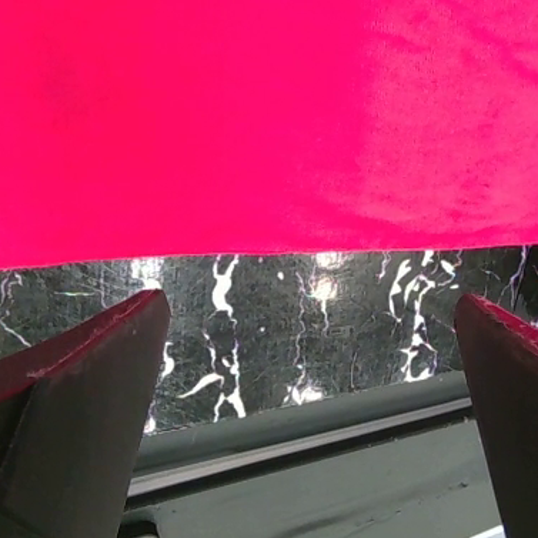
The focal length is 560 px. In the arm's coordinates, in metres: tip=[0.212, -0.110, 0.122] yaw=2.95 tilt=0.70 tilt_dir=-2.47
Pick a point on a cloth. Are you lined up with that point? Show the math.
Cloth: at (139, 69)
Going straight down, the gripper lands at: (188, 195)
Error right in the image ≈ -0.017 m
Error up in the image ≈ 0.054 m
Image right, in the arm's axes = (cos(yaw), sin(yaw)) = (cos(2.95), sin(2.95)) = (-0.982, 0.190)
Image up, in the arm's axes = (-sin(yaw), cos(yaw)) = (-0.190, -0.982)
Move = error right · image right + error up · image up = -0.017 · (-0.982, 0.190) + 0.054 · (-0.190, -0.982) = (0.006, -0.056) m
Goal = tip + move = (0.212, -0.110) + (0.006, -0.056) = (0.218, -0.166) m
Length of the move = √(0.006² + (-0.056)²) = 0.056 m
Lined up (within 0.02 m)? 0.056 ≥ 0.02, so no
